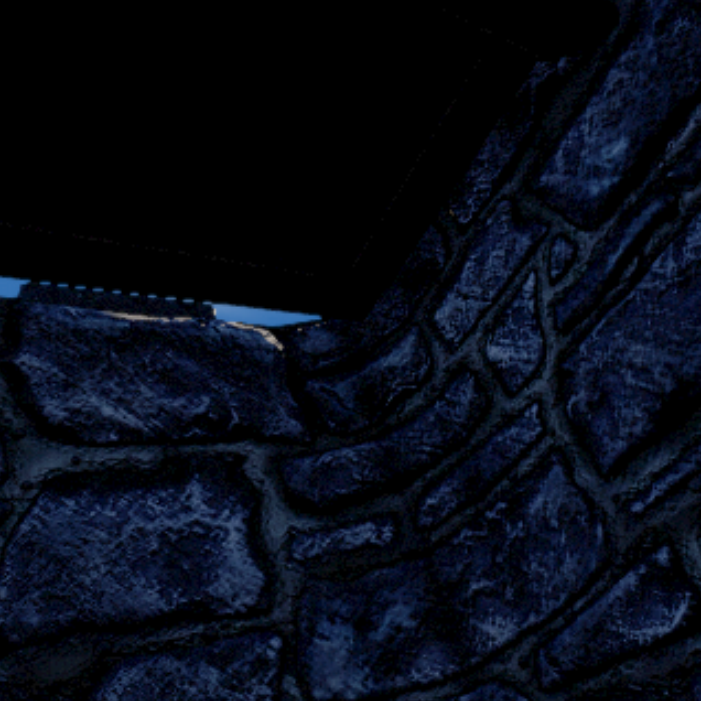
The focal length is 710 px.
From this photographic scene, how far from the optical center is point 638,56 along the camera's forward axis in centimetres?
217

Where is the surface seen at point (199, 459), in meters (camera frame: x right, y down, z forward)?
(-0.53, 0.38, 2.80)

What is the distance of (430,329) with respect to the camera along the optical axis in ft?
10.1

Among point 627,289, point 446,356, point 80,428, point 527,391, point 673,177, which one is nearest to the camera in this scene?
point 673,177

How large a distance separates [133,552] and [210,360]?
0.91m

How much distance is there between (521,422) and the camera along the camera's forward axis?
8.34 feet

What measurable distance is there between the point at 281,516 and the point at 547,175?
1609mm

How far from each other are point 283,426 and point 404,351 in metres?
0.61

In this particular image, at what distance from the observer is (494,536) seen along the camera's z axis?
261cm

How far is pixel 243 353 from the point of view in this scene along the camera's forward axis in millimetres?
3259

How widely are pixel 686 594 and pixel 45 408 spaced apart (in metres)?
2.16

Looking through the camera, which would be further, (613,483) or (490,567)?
(490,567)

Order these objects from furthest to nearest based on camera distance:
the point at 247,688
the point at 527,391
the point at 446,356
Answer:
the point at 446,356
the point at 527,391
the point at 247,688

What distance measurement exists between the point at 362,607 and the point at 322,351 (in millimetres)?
1180

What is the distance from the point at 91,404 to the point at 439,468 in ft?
4.28

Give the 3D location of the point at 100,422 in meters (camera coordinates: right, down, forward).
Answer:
(-0.85, 0.23, 2.74)

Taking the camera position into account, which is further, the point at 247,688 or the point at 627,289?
the point at 247,688

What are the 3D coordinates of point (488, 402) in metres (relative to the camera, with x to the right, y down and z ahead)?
(0.54, 0.19, 2.71)

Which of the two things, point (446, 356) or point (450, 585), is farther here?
point (446, 356)

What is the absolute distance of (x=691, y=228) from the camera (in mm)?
1959

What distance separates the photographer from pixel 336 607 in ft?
8.59

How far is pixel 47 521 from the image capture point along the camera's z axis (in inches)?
95.5

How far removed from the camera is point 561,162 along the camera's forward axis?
8.04ft
